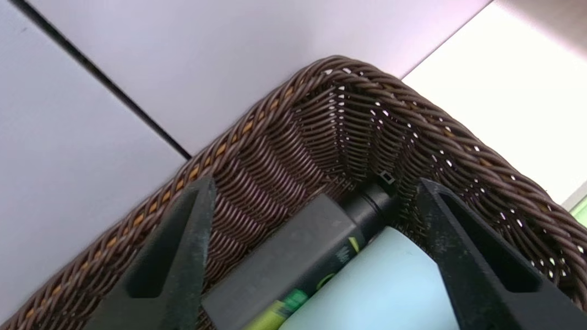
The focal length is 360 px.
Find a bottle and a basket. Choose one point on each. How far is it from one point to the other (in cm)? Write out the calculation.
Bottle: pixel (285, 270), depth ≈ 21.2 cm
Basket: pixel (344, 125), depth ≈ 24.3 cm
Difference across the image ≈ 10.1 cm
Depth difference = 24.3 − 21.2 = 3.1 cm
Straight-line distance = √(difference across the image² + depth difference²) = √(10.1² + 3.1²) = 10.6 cm
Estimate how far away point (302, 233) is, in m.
0.218
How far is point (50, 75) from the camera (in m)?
0.131
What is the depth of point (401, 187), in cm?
24.0
